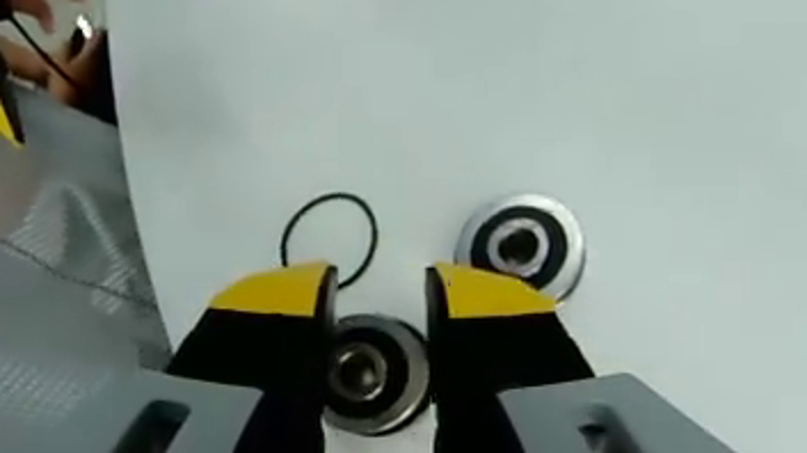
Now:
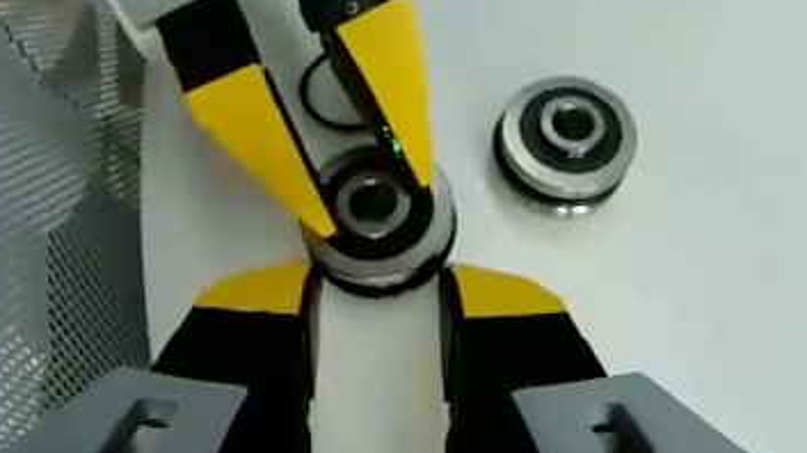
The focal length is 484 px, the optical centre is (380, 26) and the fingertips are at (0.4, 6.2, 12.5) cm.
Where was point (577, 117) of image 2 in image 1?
[521, 241]
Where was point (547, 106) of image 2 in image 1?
[491, 238]
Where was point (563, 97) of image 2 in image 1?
[505, 223]
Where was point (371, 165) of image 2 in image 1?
[351, 338]
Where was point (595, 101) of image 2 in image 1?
[536, 216]
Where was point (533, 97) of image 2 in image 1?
[478, 229]
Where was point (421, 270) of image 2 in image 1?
[405, 419]
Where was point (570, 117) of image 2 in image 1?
[514, 243]
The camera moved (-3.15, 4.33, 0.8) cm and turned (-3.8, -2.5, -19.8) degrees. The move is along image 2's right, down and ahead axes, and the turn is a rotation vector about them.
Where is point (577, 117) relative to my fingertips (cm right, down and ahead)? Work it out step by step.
Same point in image 1: (521, 241)
Lens distortion: too large to triangulate
Estimated depth ≈ 13.4 cm
Right of the camera ≈ 5.9 cm
Down from the camera ≈ 2.7 cm
From the fingertips = (right, down, depth) - fingertips = (5.9, 2.7, 13.4) - (0.4, 6.2, 12.5) = (5.5, -3.5, 0.9) cm
Between the fingers? no
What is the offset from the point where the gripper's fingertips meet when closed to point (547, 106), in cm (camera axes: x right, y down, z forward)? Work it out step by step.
Same point in image 1: (491, 238)
Lens distortion: too large to triangulate
Estimated depth ≈ 13.7 cm
Right of the camera ≈ 5.0 cm
Down from the camera ≈ 2.4 cm
From the fingertips = (right, down, depth) - fingertips = (5.0, 2.4, 13.7) - (0.4, 6.2, 12.5) = (4.6, -3.8, 1.2) cm
Between the fingers? no
